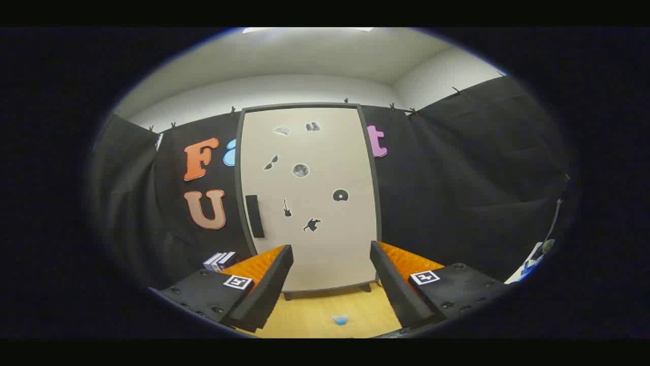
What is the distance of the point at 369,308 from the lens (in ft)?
1.611

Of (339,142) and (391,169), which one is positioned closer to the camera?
(339,142)

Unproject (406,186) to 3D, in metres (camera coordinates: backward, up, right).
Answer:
(-1.303, 0.032, 0.657)

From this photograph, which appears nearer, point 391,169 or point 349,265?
point 349,265

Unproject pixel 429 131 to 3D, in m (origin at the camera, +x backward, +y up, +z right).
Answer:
(-1.067, 0.522, 0.793)

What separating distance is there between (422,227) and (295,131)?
1216 millimetres

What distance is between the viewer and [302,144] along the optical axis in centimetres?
47.3

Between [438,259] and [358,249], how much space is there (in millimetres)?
960

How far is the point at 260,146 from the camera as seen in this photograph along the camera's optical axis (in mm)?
448

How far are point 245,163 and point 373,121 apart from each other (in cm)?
124.8

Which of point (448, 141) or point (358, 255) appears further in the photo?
point (448, 141)

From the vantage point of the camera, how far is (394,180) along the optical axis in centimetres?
131.2

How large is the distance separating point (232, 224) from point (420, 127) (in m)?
1.658

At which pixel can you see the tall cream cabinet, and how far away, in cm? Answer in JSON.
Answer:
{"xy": [310, 203], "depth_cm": 46.4}

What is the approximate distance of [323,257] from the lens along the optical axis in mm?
468

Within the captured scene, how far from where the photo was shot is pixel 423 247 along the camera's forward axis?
1115mm

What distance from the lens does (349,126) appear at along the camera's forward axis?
0.507m

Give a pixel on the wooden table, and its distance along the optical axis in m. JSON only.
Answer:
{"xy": [310, 310], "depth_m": 0.499}

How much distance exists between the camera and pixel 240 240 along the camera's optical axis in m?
0.962
